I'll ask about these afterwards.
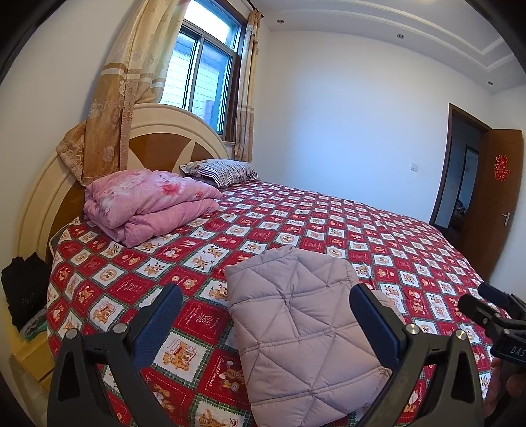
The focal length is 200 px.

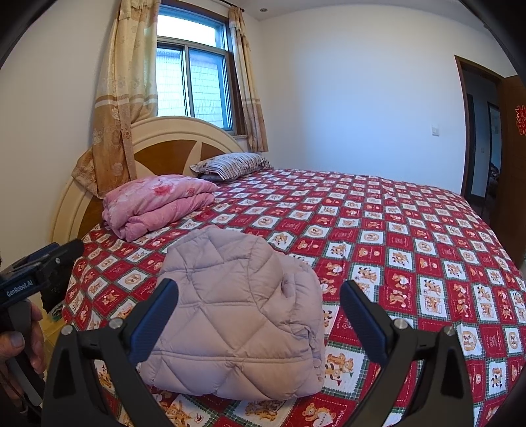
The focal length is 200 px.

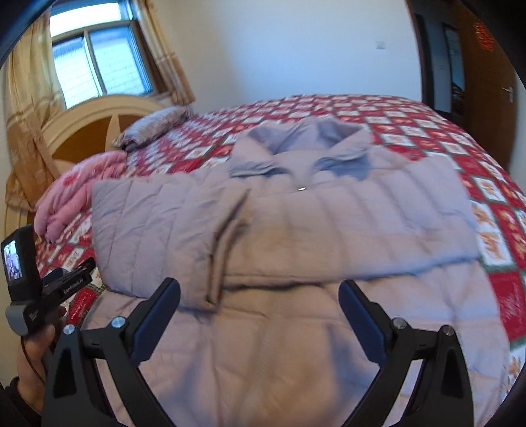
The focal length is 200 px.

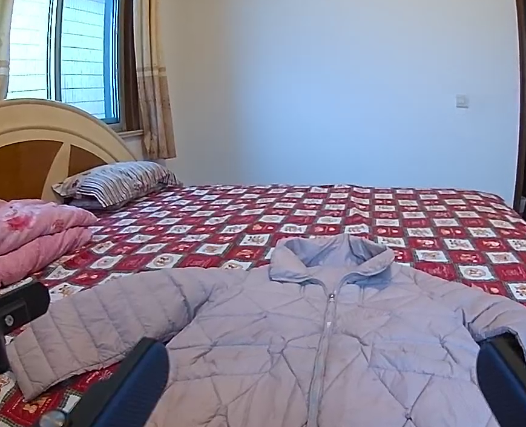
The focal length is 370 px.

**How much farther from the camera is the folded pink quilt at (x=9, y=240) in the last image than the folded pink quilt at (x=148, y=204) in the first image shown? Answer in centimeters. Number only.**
26

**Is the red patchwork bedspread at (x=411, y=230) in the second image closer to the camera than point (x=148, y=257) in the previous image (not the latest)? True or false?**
false

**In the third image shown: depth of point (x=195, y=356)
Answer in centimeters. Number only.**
12

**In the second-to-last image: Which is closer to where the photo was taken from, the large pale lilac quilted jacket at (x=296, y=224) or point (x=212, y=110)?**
large pale lilac quilted jacket at (x=296, y=224)

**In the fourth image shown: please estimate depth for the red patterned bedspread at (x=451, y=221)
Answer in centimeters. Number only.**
104

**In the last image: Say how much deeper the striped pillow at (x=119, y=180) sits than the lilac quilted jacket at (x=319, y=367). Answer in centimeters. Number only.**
111

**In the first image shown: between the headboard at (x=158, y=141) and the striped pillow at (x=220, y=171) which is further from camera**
striped pillow

